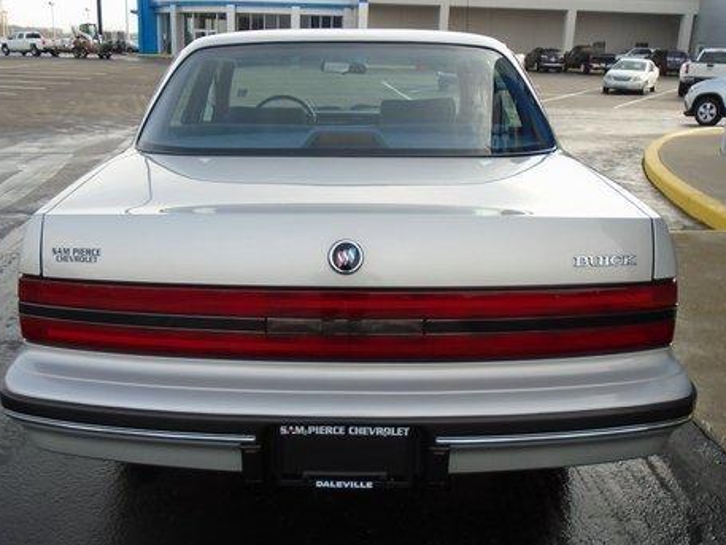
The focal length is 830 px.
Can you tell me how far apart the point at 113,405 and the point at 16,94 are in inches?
993

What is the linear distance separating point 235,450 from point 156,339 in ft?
1.27

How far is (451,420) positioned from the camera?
2270mm

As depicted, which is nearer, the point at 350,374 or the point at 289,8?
the point at 350,374

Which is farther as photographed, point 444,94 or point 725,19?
point 725,19

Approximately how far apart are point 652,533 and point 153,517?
1777 millimetres

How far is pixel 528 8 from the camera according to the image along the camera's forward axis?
5934 cm

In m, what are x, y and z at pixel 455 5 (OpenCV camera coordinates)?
(6.48, -18.84, 59.92)

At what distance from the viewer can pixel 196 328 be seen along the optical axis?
91.0 inches

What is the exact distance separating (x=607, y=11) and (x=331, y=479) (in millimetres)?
63419

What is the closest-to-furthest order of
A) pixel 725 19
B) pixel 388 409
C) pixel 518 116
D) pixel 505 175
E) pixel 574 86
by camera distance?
pixel 388 409 → pixel 505 175 → pixel 518 116 → pixel 574 86 → pixel 725 19

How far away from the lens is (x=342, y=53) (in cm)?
366

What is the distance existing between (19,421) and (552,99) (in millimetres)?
26688

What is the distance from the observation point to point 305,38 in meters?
3.76

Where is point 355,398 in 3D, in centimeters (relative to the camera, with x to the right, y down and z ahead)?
(-2, 35, 228)

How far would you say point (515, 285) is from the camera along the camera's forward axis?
2.31m

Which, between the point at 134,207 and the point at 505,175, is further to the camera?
the point at 505,175

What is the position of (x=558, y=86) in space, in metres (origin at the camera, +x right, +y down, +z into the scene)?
(8.26, -7.86, 35.96)

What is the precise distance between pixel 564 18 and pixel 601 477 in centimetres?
6220

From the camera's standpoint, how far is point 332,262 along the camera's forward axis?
2.24 meters

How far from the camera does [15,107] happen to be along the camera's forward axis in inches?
819

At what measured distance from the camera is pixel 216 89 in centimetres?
374

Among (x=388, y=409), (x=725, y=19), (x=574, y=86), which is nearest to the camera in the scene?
(x=388, y=409)
